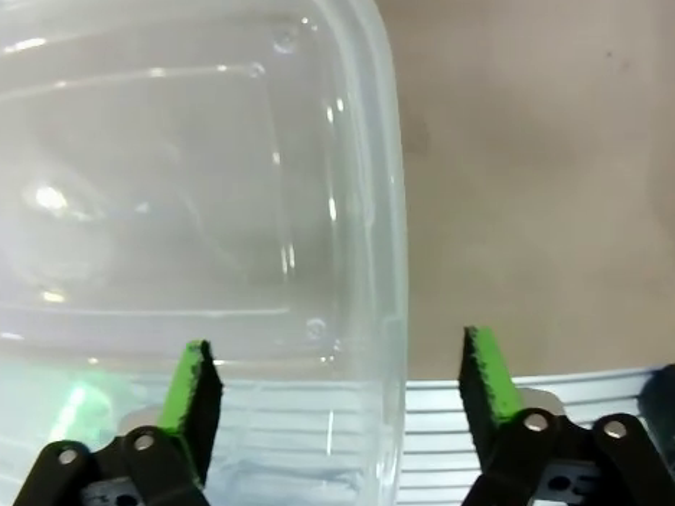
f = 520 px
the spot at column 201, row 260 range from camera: 226 millimetres
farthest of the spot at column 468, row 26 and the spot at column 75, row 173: The spot at column 75, row 173
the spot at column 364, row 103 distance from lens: 184 millimetres
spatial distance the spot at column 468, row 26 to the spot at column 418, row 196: 68 millimetres
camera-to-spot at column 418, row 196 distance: 201 millimetres
